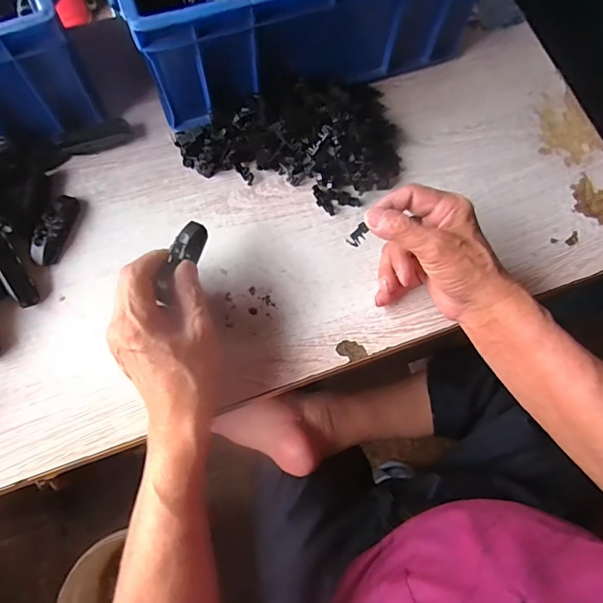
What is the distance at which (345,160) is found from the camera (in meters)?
0.468

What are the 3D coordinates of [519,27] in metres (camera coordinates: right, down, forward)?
(0.257, -0.320, 0.553)

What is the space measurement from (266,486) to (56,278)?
0.358 metres

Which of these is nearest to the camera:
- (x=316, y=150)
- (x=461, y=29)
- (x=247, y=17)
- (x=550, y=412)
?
(x=550, y=412)

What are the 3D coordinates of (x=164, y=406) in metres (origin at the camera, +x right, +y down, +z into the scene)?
(-0.102, 0.079, 0.335)

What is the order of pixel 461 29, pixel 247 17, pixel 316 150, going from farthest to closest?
pixel 461 29, pixel 316 150, pixel 247 17

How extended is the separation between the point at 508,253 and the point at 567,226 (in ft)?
0.217

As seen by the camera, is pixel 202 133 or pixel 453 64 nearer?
pixel 202 133

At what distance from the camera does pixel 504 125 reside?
0.502 metres

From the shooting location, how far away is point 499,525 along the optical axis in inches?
13.76

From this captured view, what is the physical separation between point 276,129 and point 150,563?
38.3 centimetres

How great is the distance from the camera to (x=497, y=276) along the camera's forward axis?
350mm

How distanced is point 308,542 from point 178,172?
41.4cm

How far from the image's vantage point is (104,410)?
0.386 m

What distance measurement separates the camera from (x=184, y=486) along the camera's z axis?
32.4 centimetres

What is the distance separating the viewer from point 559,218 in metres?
0.459

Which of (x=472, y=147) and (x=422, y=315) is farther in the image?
(x=472, y=147)

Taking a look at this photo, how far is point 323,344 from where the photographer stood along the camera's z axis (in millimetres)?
413

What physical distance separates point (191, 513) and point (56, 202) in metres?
0.315

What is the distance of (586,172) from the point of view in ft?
1.580

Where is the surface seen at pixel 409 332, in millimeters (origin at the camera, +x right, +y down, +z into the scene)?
(100, 30, 417)

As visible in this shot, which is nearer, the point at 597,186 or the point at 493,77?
the point at 597,186

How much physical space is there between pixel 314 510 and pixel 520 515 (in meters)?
0.223
